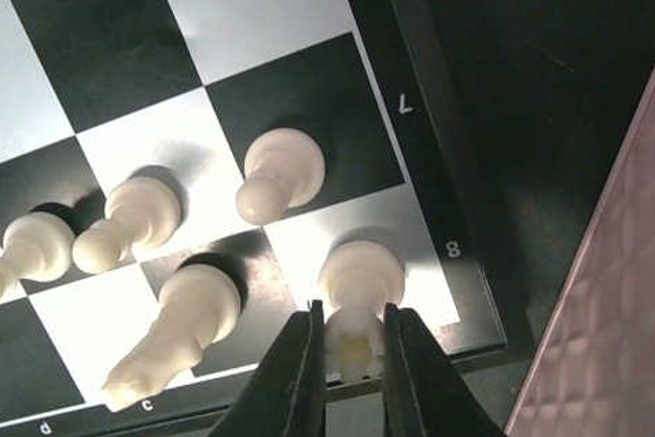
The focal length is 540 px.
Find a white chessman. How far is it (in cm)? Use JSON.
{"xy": [198, 298], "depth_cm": 11.0}
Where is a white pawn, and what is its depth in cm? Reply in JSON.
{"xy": [283, 168], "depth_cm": 9.7}
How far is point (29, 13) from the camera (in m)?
0.11
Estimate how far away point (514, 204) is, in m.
0.12
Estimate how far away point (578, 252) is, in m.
0.12
